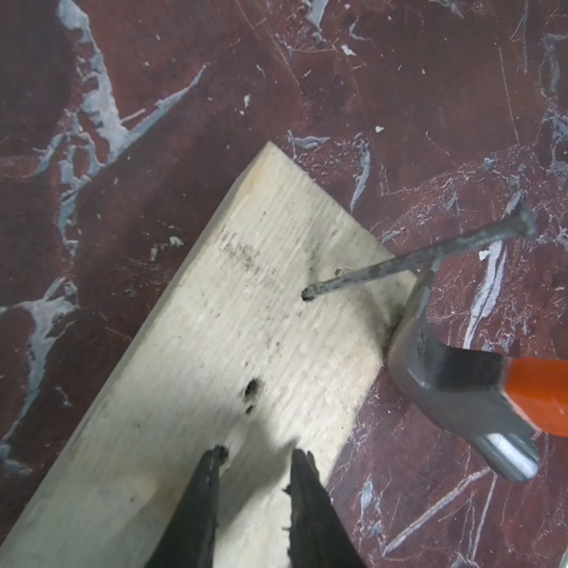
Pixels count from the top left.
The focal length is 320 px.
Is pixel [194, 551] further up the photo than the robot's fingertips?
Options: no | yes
no
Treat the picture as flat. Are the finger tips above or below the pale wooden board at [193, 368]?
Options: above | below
below
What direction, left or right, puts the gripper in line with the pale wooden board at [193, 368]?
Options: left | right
left
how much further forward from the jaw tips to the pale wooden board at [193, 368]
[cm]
1.3 centimetres
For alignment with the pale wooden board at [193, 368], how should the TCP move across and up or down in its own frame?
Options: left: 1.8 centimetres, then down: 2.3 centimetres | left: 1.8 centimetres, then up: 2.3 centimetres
left: 1.8 centimetres, then up: 2.3 centimetres
